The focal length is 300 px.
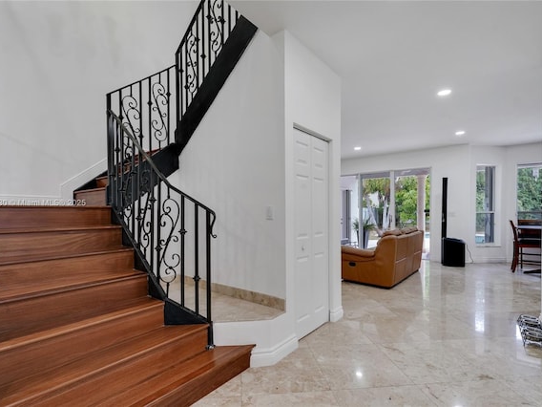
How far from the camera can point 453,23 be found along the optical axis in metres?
2.42

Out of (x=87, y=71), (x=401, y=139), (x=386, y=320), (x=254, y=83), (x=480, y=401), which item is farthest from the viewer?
(x=401, y=139)

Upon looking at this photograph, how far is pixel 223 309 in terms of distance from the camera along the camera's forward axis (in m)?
2.69

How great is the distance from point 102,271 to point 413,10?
3.10 metres

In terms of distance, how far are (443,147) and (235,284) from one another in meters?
6.27

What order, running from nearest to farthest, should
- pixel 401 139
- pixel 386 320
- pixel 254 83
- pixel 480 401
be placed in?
pixel 480 401, pixel 254 83, pixel 386 320, pixel 401 139

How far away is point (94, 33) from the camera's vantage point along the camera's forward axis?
4.14m

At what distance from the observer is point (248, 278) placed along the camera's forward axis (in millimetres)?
2885

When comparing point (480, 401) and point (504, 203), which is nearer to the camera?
point (480, 401)

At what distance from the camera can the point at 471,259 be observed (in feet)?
22.3

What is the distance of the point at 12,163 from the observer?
3.47m

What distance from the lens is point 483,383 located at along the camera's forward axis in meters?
2.12

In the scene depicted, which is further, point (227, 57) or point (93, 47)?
point (93, 47)

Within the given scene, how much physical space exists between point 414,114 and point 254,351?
4180 mm

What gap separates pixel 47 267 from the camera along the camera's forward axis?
208 cm

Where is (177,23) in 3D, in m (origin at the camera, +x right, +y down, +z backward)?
(-1.51, -2.88, -4.80)

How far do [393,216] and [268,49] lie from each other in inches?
250

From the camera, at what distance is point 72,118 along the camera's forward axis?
393 centimetres

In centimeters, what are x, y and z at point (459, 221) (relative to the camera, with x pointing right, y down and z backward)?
(428, 40, -684)

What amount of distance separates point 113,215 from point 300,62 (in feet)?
7.22

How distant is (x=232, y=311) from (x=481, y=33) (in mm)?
3193

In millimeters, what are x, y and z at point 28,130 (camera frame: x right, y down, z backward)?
(-2909, -874, -3577)

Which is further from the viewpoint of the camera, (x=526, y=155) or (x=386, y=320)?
(x=526, y=155)
